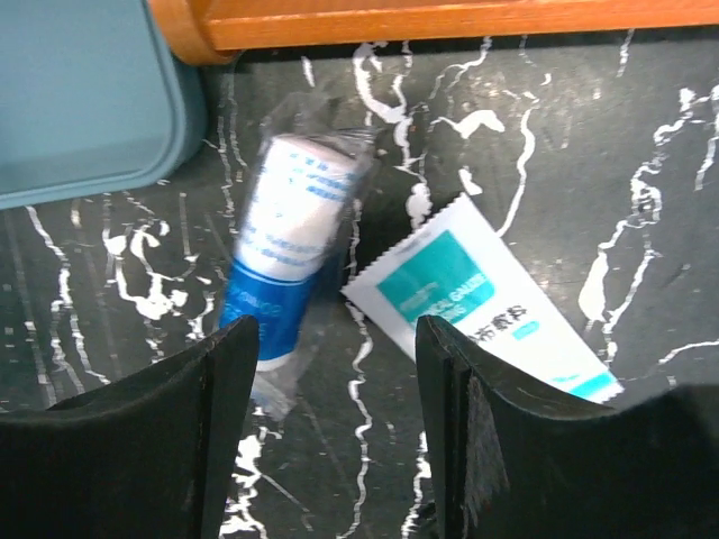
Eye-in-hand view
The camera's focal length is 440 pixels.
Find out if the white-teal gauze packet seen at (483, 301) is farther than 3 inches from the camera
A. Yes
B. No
A. Yes

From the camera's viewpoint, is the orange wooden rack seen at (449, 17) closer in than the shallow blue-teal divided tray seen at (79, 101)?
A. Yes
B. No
A. Yes

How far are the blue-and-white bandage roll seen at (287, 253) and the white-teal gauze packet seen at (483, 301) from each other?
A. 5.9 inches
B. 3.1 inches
B. 3.1 inches

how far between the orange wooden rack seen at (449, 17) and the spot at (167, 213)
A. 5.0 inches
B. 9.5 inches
A. 5.0 inches

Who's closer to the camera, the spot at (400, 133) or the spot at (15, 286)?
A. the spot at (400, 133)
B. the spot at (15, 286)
A. the spot at (400, 133)

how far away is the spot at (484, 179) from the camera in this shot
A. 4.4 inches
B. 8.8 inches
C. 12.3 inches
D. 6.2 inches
D. 6.2 inches

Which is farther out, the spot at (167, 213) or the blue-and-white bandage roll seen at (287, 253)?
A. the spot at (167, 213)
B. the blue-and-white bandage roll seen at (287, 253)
A. the spot at (167, 213)

